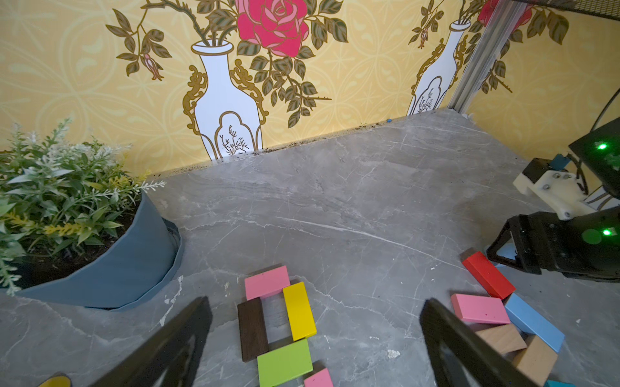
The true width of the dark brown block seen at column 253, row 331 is 3 cm.
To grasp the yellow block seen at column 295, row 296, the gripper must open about 3 cm.
